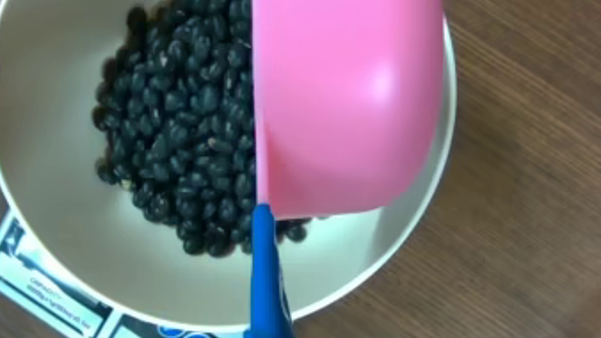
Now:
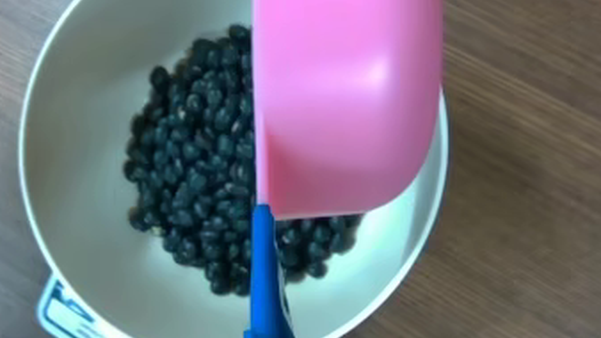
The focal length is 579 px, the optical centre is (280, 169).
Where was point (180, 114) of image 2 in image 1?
[161, 61]
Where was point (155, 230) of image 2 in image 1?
[125, 183]
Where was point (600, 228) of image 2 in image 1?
[566, 205]
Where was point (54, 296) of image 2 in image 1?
[2, 249]
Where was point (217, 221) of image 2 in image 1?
[195, 177]
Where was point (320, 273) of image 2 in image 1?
[300, 236]
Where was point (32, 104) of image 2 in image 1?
[0, 35]
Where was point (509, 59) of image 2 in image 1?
[494, 32]
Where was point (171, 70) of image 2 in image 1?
[150, 12]
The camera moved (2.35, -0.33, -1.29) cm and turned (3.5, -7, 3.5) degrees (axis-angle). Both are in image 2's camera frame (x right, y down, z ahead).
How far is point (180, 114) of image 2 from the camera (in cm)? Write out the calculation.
Same point in image 1: (161, 61)
Lens distortion: small
Corrected for the turn = (161, 61) rotated by (-3.5, 7, -3.5) degrees = (229, 104)
Disparity in x = 229 - 180 = 49 px
Pixels from centre = 229 - 280 = -51 px
Depth = (focal length × move right - pixels from centre × move ahead) / disparity = (579 × 2.35 - (-51) × (-1.29)) / 49 = (1360.65 - 65.79) / 49 = 1294.86 / 49 = 26.4 cm
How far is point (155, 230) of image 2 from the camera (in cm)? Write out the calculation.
Same point in image 1: (125, 183)
Lens distortion: small
Corrected for the turn = (125, 183) rotated by (-3.5, 7, -3.5) degrees = (200, 225)
Disparity in x = 200 - 155 = 45 px
Pixels from centre = 200 - 280 = -80 px
Depth = (focal length × move right - pixels from centre × move ahead) / disparity = (579 × 2.35 - (-80) × (-1.29)) / 45 = (1360.65 - 103.2) / 45 = 1257.45 / 45 = 27.9 cm
